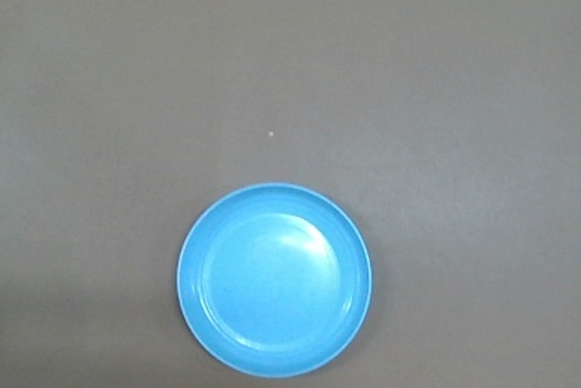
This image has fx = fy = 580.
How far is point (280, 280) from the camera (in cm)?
60.2
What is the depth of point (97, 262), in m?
0.603
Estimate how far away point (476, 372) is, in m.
0.621
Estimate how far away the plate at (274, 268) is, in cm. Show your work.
Real span: about 19.9 cm
Edges: (274, 183), (274, 376)
Apparent span = 376 - 183 = 193 px
Depth = focal length * real span / apparent span = 580 * 19.9 / 193 = 59.8 cm
